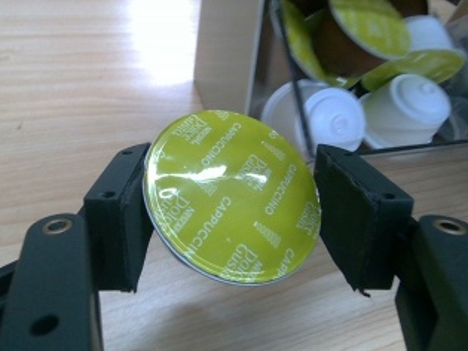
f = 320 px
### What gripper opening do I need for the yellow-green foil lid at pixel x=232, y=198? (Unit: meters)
It measures about 0.048 meters.

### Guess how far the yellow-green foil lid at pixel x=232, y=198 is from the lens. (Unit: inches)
The camera is 3.1 inches from the yellow-green foil lid at pixel x=232, y=198.

